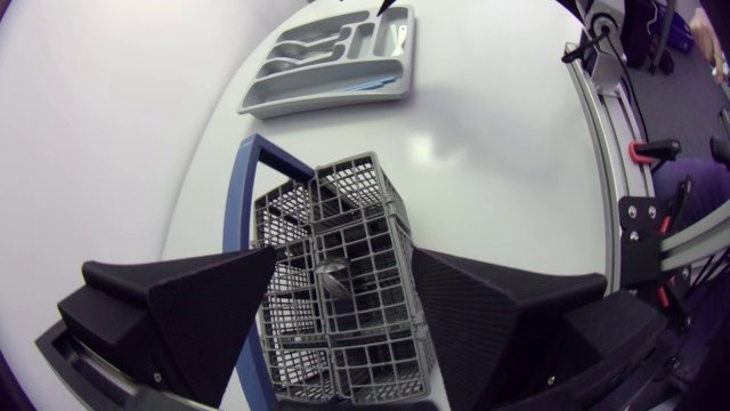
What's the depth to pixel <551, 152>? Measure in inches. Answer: 10.7 in.
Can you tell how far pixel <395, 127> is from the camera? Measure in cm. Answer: 38.6 cm.
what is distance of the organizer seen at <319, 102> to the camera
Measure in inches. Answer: 16.8 in.
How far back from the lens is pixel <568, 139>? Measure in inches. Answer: 10.4 in.
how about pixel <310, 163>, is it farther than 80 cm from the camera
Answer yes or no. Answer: No.
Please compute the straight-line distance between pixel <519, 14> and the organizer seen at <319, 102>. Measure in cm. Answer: 46.9 cm.
